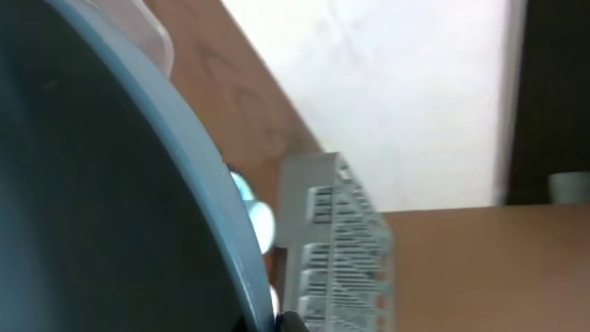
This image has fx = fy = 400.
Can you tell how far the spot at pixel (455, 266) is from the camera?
The spot at pixel (455, 266) has a depth from the camera of 115.1 centimeters.
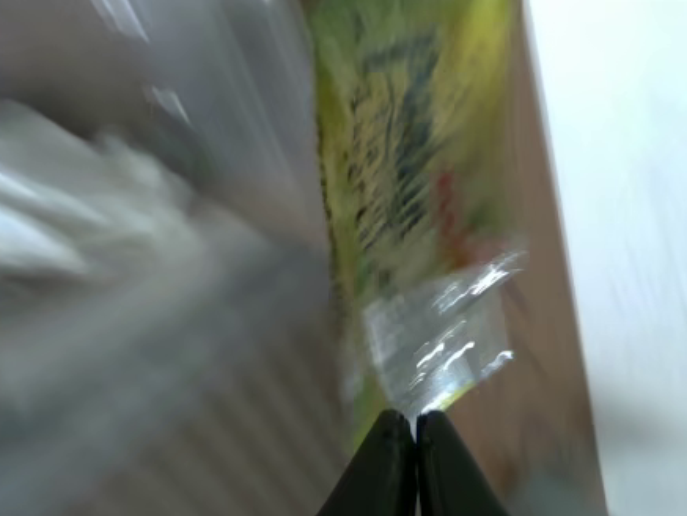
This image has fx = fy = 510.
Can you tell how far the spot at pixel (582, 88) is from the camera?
The spot at pixel (582, 88) has a depth from the camera of 33.5 centimeters.
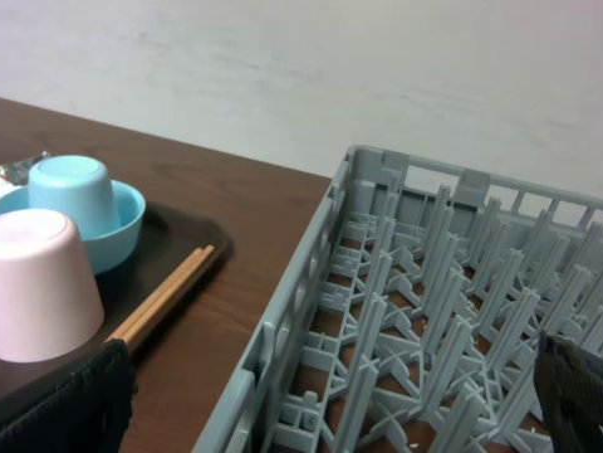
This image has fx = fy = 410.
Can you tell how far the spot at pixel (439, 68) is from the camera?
The spot at pixel (439, 68) has a depth from the camera of 51.5 centimeters.
